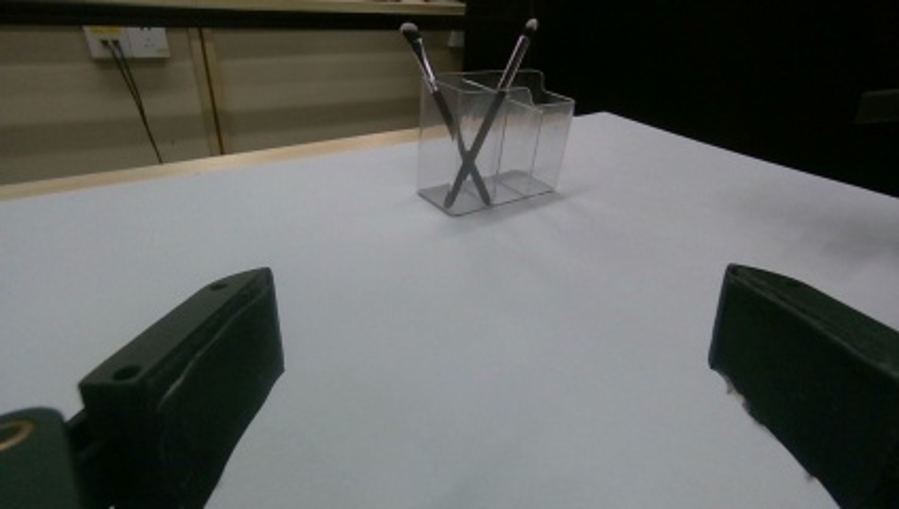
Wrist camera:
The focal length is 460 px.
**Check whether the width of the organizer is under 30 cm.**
yes

